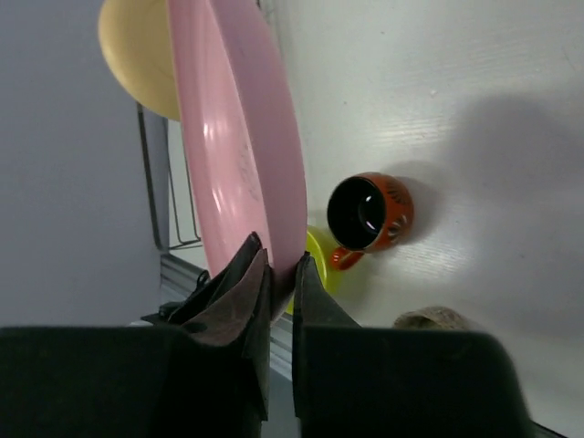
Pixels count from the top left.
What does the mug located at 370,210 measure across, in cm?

8.6 cm.

